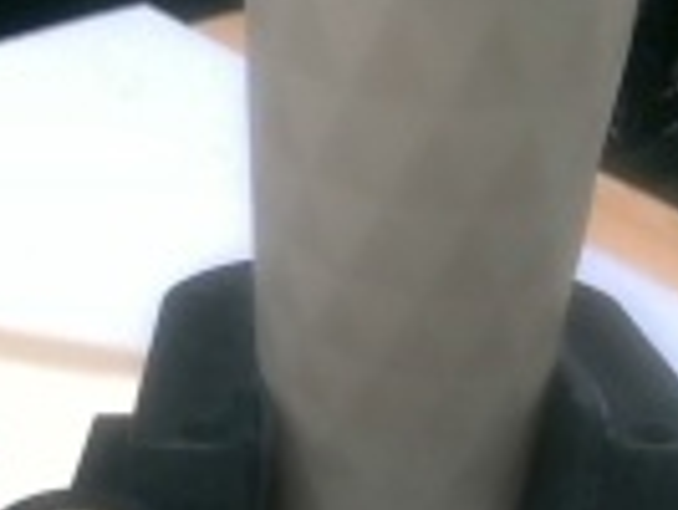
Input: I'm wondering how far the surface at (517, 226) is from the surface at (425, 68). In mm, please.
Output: 13 mm.
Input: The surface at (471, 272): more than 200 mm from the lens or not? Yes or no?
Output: No.
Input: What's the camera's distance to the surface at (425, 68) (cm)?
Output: 6.5 cm.
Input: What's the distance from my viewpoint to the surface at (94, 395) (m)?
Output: 0.384 m.
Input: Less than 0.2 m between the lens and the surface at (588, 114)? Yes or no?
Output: Yes.
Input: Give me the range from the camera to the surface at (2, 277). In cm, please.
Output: 43.8 cm.
